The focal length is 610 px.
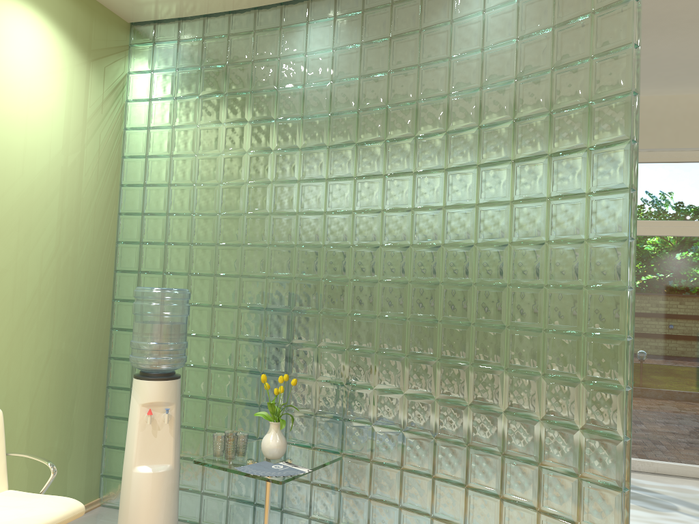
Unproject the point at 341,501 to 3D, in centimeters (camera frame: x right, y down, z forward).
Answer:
(-4, 136, 343)

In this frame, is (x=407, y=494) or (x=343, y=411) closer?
(x=407, y=494)

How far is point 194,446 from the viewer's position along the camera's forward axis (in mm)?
3915

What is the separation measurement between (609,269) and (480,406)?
921 millimetres

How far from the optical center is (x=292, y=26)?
12.5 feet

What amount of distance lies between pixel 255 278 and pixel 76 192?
4.12ft

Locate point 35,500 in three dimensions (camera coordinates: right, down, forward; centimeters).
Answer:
(-146, 111, 281)

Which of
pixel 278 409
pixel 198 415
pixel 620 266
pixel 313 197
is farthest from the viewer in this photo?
pixel 198 415

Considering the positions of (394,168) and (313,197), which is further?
(313,197)

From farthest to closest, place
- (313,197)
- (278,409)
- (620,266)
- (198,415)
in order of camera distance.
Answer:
(198,415), (313,197), (278,409), (620,266)

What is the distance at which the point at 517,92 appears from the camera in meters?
2.92

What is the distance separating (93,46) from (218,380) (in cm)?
231

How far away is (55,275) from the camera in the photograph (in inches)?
145

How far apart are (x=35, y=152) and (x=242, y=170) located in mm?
1198

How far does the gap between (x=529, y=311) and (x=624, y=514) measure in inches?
35.6

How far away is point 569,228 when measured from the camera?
266 centimetres

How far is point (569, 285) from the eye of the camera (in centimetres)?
264

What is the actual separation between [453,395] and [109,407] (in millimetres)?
2443

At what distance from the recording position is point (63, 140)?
3702mm

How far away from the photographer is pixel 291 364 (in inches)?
144

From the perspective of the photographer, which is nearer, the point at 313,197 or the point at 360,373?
the point at 360,373

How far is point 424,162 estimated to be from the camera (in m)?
3.28

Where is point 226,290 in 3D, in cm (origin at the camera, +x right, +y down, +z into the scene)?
(-79, 19, 390)
